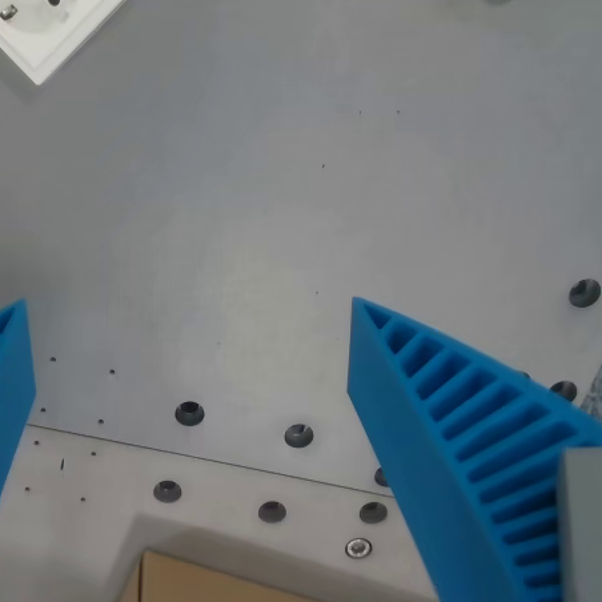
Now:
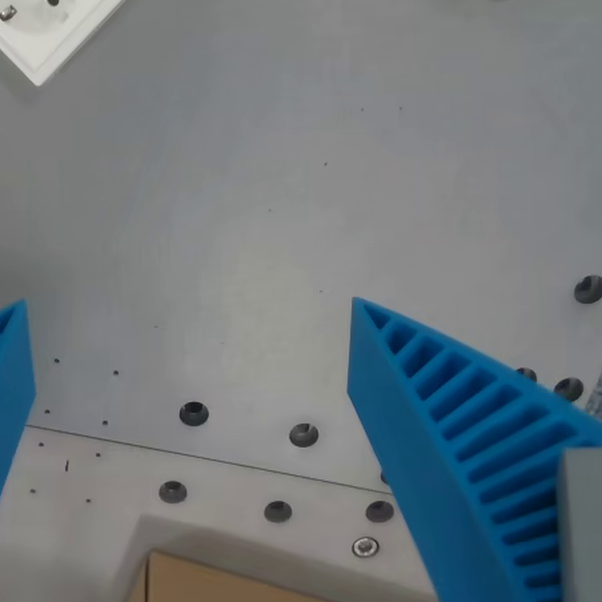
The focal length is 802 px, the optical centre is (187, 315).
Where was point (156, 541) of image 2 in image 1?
[150, 540]
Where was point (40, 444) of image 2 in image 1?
[36, 442]
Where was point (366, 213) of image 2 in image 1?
[364, 216]
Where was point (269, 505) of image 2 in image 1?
[264, 505]
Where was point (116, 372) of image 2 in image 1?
[112, 370]
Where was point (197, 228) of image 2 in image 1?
[195, 228]
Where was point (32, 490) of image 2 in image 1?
[27, 488]
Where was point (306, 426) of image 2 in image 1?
[301, 427]
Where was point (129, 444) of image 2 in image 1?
[125, 443]
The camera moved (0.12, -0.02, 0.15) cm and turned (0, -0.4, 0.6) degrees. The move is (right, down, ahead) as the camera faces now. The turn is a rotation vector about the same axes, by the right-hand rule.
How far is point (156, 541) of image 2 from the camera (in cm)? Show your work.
In image 1: (150, 540)
Lens distortion: small
Corrected for the turn = (150, 540) rotated by (0, 0.4, -0.6) degrees = (158, 540)
Parallax in x = 158 - 156 = 2 px, too small to triangulate
Estimated depth: about 53.8 cm
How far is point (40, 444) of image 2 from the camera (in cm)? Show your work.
In image 1: (36, 442)
Lens distortion: small
Corrected for the turn = (36, 442) rotated by (0, 0.4, -0.6) degrees = (43, 443)
Parallax in x = 43 - 40 = 3 px, too small to triangulate
Estimated depth: about 50.5 cm
